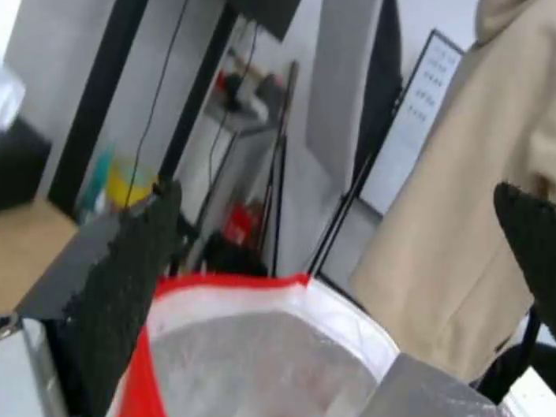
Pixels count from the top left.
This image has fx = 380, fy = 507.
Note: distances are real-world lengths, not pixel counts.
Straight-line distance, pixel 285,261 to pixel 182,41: 180.5 centimetres.
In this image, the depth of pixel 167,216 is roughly 12.0 centimetres.
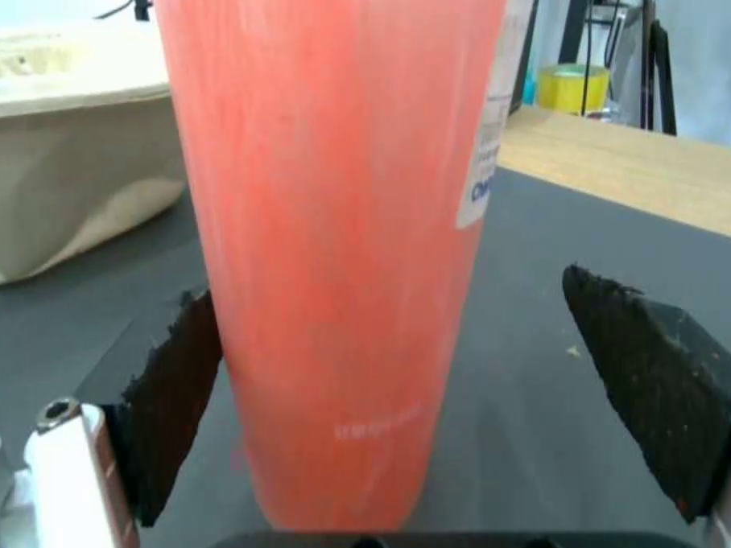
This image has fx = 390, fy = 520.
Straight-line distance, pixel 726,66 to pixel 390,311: 253.6 centimetres.
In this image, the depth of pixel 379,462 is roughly 9.6 centimetres.
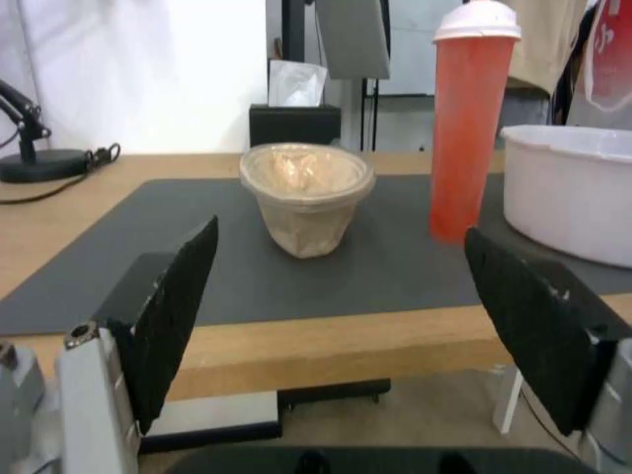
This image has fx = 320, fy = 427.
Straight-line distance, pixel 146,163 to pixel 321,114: 39.7 centimetres.
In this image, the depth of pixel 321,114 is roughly 67.3 centimetres.
